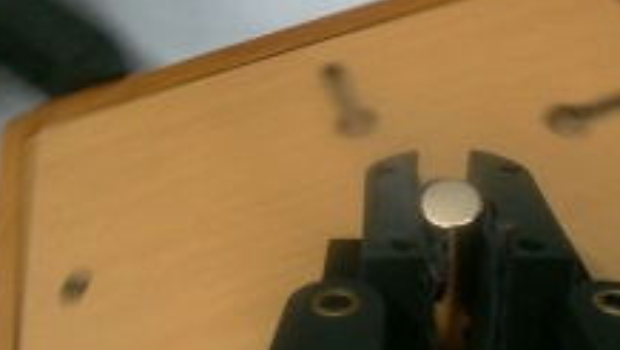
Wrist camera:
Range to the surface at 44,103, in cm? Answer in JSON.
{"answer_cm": 17.4}
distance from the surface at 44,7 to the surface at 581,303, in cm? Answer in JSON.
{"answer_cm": 15.6}
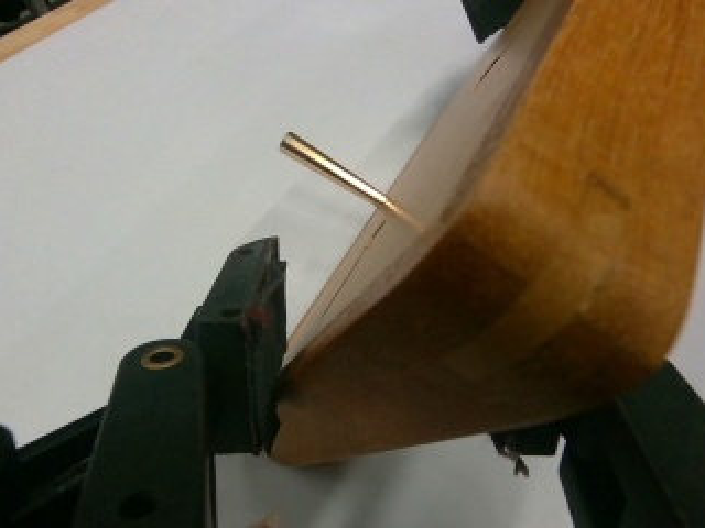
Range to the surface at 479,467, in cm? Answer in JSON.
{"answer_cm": 13.4}
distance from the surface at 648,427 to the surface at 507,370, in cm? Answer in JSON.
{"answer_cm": 2.4}
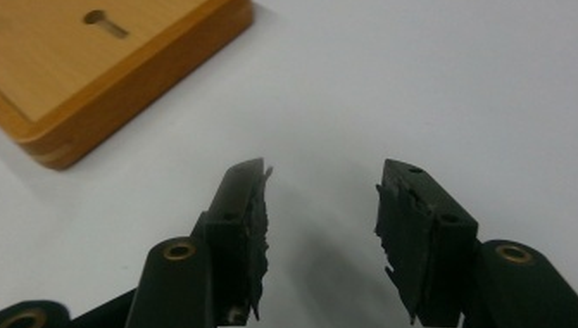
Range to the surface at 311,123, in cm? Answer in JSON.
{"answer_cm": 15.5}
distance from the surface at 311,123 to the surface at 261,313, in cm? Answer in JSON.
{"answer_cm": 7.7}
